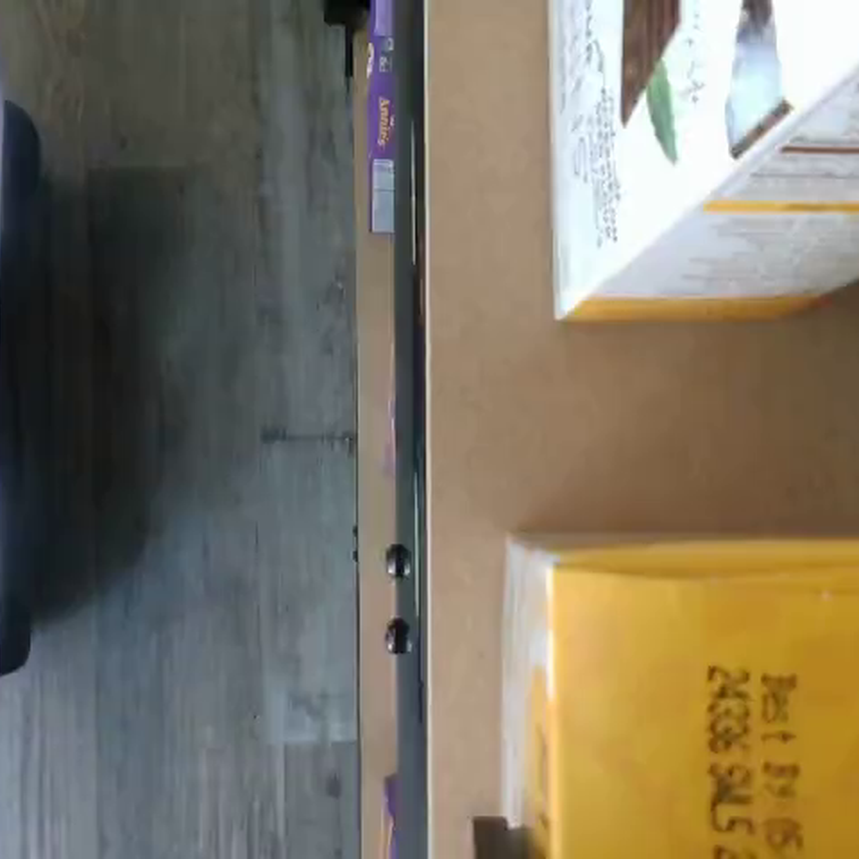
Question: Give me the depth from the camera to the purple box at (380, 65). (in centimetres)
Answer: roughly 71.4cm

